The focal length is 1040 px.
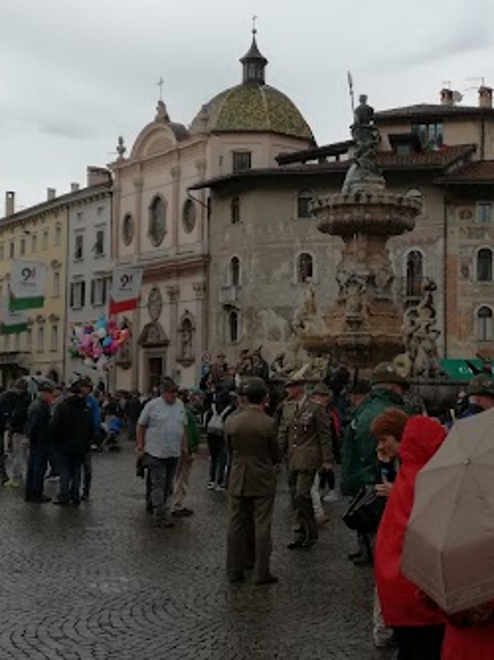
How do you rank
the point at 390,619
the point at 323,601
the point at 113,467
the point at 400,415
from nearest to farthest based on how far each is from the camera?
the point at 390,619, the point at 400,415, the point at 323,601, the point at 113,467

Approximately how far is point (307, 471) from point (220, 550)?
1270 millimetres

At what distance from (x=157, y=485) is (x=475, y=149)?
139 feet

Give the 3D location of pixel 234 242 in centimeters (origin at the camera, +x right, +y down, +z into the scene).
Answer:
(-65, -456, 5369)

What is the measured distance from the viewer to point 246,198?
2095 inches

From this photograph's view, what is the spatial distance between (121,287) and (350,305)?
56.9 ft

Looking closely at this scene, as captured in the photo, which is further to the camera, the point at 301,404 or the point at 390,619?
the point at 301,404

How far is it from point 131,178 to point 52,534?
173 feet

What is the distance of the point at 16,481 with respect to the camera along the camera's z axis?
19.0m

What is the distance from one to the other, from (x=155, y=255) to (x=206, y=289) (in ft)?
20.3

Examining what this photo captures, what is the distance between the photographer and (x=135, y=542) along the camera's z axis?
39.8 feet

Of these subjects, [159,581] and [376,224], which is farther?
[376,224]

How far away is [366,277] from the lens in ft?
81.6

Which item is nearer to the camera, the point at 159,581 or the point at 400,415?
the point at 400,415

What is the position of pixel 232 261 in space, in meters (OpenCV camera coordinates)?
(-0.75, -3.54, 53.75)

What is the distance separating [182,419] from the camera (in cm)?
1385

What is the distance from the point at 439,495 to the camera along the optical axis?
3.81 metres

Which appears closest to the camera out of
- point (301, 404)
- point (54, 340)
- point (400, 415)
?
point (400, 415)

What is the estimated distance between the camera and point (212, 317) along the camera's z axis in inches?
2162

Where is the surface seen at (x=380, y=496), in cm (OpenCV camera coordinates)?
(84, 105, 654)

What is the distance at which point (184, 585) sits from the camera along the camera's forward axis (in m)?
9.53

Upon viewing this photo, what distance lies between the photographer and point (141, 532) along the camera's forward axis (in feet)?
42.5

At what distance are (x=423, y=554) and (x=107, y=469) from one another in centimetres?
1968
